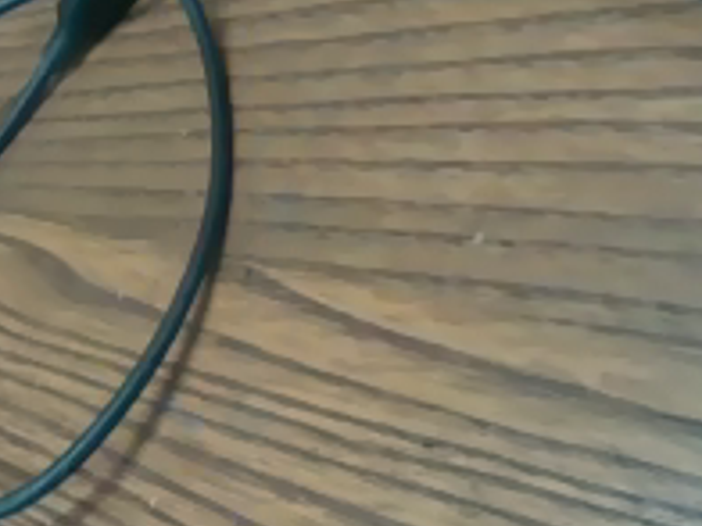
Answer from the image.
* **distance camera to the point at column 628, row 16 (mm):** 207
* **nearer of the point at column 62, row 327 and the point at column 678, row 202:** point at column 678, row 202
* **the point at column 675, row 409 vs the point at column 155, row 112 closest:** point at column 675, row 409
* **the point at column 564, row 373 or the point at column 539, row 37 farther away:** point at column 539, row 37
* **distance between the point at column 564, row 373 and the point at column 628, row 16 (mm):** 66
* **direct distance the point at column 62, row 327–the point at column 678, row 202 (mm):** 135
* **the point at column 675, row 409 / the point at column 155, row 112 distance (mm):** 142
